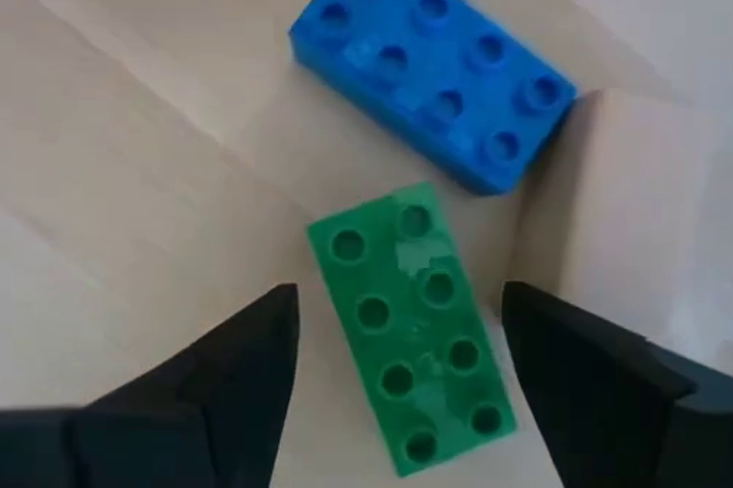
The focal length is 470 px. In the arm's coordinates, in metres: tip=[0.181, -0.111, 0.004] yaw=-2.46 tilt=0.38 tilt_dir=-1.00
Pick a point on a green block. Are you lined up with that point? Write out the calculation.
Green block: at (413, 346)
Going straight down, the gripper lands at: (405, 303)
Error right in the picture ≈ 0.000 m
Error up in the picture ≈ -0.008 m
Picture right, in the arm's axes = (cos(yaw), sin(yaw)) = (cos(-2.46), sin(-2.46)) = (-0.777, -0.630)
Picture up, in the arm's axes = (-sin(yaw), cos(yaw)) = (0.630, -0.777)
Move = error right · picture right + error up · picture up = 0.000 · (-0.777, -0.630) + (-0.008) · (0.630, -0.777) = (-0.005, 0.006) m
New position = tip + move = (0.181, -0.111) + (-0.005, 0.006) = (0.176, -0.105) m
Distance to move = √((-0.005)² + 0.006²) = 0.008 m
Lined up (within 0.02 m)? 0.008 < 0.02, so yes
